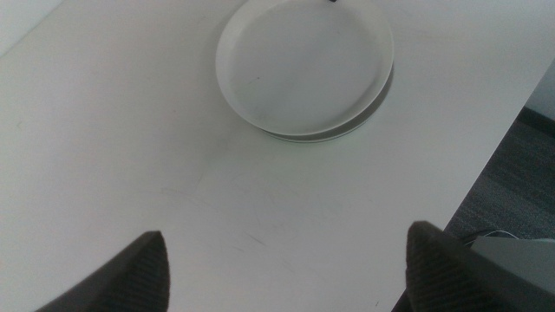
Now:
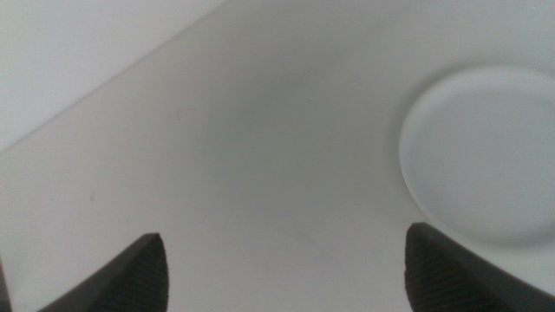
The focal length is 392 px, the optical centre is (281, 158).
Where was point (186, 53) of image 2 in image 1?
[12, 74]
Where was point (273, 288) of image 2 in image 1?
hidden
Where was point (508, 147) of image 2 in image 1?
[310, 71]
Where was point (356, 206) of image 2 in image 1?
[204, 157]
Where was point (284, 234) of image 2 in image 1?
[145, 202]
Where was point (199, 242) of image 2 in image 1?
[61, 240]
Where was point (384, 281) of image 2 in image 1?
[241, 208]
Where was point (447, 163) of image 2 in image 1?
[268, 97]
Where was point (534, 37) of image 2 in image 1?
out of view
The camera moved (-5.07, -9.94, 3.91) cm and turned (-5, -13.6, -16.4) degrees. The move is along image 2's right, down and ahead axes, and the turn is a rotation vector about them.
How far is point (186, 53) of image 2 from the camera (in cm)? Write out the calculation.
Match in image 1: (12, 74)
Lens distortion: small
With the camera's turn undone = (12, 74) rotated by (5, 13.6, 16.4) degrees = (160, -5)
Disparity in y = -5 - 53 = -58 px
Pixels from centre = -5 - 158 = -163 px
Depth = (focal length * move down - pixels from centre * move ahead) / disparity = (392 * (-9.94) - (-163) * 3.91) / (-58) = (-3896.48 - (-637.33)) / (-58) = -3259.15 / (-58) = 56.2 cm
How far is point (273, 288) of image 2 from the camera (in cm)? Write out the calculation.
Match in image 1: hidden, so can't triangulate
Depth ~ 39.6 cm
